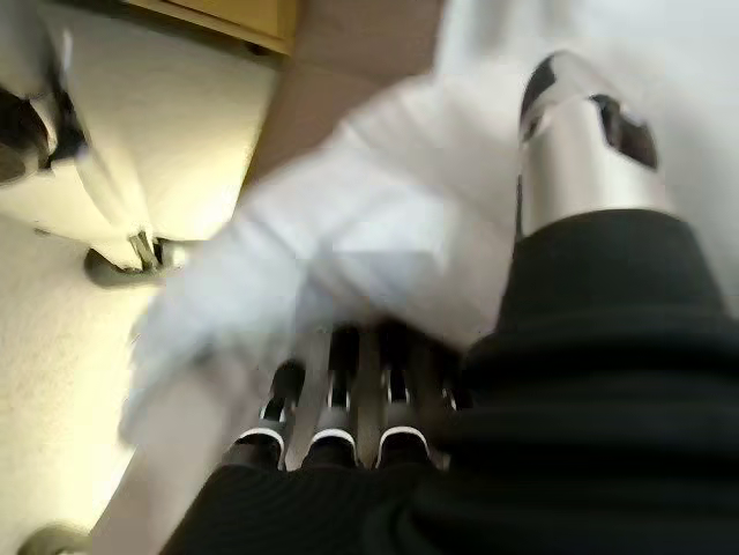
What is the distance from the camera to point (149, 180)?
1.543 feet

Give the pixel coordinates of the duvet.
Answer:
[348, 232]

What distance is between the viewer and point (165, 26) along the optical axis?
527 millimetres

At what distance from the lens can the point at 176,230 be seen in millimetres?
463

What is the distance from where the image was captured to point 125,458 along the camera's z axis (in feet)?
1.256

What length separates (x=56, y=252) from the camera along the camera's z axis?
41.9cm

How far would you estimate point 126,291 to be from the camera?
16.87 inches

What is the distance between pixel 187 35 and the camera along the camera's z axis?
0.533m

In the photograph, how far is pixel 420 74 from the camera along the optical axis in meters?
0.379
